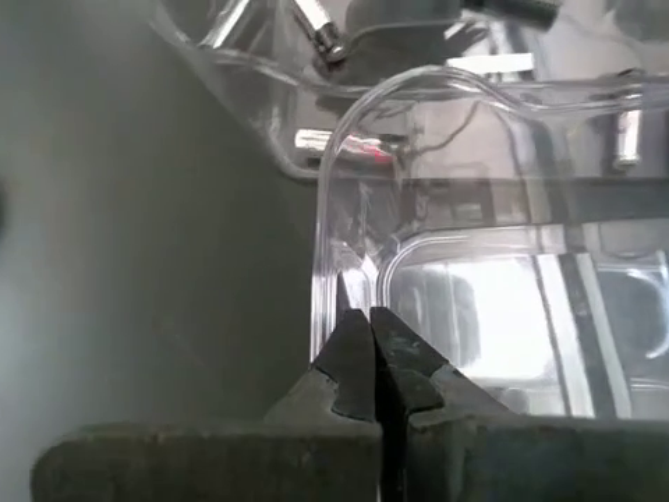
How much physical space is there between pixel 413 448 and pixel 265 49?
9.69 inches

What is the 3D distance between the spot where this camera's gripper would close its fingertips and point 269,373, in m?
0.112

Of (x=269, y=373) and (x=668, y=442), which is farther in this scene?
(x=269, y=373)

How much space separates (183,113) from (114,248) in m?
0.088

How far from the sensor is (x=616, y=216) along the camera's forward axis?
0.697 ft

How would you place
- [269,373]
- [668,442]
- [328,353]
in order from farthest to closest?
[269,373]
[328,353]
[668,442]

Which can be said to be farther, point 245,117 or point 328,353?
point 245,117

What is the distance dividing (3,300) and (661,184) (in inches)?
13.37

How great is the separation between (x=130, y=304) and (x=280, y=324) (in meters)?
0.082

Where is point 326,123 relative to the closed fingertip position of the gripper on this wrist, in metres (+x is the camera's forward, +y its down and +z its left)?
(0.128, -0.086, 0.009)

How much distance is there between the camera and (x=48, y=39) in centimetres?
29.8

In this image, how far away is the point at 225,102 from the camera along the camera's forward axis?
0.852 ft

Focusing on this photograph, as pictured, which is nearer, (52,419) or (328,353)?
(328,353)

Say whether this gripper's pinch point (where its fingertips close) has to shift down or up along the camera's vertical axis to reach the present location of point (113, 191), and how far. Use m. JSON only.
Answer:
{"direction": "up", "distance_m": 0.053}

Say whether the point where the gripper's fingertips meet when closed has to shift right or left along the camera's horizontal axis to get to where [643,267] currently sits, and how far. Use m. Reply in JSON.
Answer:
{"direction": "right", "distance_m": 0.130}

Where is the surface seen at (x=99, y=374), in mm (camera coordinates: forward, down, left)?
(220, 62, 118)

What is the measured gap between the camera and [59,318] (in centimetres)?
23.2

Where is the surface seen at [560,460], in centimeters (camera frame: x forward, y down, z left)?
(3.6, 1.6, -1.8)

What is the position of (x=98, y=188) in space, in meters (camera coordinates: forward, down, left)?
(0.254, -0.036, 0.137)

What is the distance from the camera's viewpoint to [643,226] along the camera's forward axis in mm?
210

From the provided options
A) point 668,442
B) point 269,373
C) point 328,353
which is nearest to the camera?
point 668,442

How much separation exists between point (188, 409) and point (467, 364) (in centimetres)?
12.8

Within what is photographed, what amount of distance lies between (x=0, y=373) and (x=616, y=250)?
0.309 metres

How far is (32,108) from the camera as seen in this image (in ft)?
0.919

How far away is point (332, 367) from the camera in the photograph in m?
0.074

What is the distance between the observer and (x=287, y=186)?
0.238 metres

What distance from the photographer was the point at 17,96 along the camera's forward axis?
0.935ft
